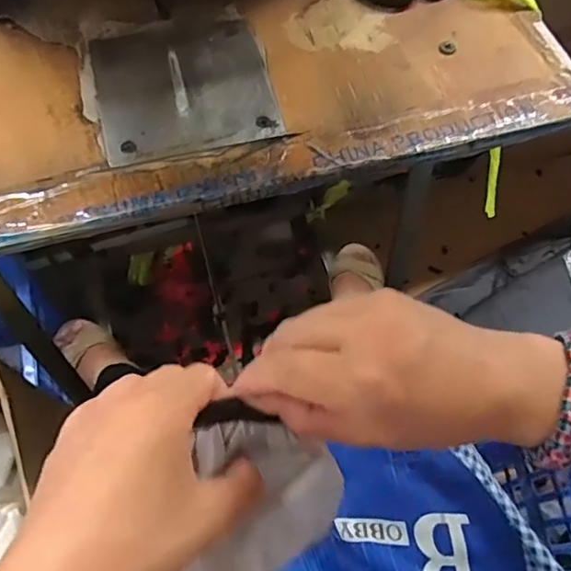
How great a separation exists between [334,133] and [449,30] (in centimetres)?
15.5

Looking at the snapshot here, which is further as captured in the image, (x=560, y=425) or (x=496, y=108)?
(x=496, y=108)

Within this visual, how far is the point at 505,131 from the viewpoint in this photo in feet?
1.363

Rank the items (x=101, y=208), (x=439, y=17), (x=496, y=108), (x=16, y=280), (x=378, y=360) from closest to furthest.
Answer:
(x=378, y=360), (x=101, y=208), (x=496, y=108), (x=439, y=17), (x=16, y=280)

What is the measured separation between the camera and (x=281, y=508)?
0.290 metres

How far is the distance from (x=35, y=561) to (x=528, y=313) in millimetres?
1139

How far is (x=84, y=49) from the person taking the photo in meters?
0.447

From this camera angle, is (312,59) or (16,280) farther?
(16,280)

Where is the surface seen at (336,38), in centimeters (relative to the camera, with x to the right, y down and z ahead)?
(4.3, -20.5, 46.3)

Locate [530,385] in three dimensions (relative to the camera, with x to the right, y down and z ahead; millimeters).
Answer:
(110, 45, 244)

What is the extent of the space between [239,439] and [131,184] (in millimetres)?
204

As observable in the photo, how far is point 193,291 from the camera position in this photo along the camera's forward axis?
1.142m

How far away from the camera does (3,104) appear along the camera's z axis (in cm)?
42.2

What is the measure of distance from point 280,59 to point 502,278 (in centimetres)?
90.4

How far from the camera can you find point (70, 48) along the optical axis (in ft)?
1.469

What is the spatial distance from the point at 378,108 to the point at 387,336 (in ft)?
0.816

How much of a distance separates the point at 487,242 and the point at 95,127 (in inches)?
43.71

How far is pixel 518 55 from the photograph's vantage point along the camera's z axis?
456 mm

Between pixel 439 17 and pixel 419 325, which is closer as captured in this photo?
pixel 419 325

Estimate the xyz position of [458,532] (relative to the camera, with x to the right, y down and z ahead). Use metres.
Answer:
(0.130, 0.186, 0.408)

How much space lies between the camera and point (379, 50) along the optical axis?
1.492ft

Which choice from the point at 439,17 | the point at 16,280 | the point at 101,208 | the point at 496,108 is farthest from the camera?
the point at 16,280

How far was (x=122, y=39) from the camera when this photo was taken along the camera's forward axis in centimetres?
45.3
